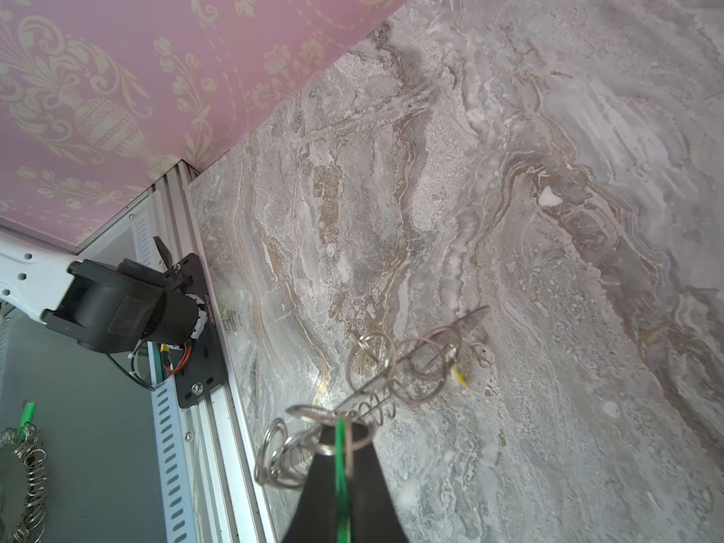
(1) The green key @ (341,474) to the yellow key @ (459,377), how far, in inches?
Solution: Approximately 9.4 inches.
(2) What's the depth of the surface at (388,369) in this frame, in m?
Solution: Roughly 0.309 meters from the viewpoint.
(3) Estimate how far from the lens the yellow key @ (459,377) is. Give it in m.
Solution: The yellow key @ (459,377) sits about 0.287 meters away.
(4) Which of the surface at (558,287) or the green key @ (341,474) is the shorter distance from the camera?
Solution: The closer one is the green key @ (341,474).
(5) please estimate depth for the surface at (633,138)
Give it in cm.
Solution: The surface at (633,138) sits about 30.4 centimeters away.
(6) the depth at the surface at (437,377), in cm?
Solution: The depth is 29.3 centimeters.
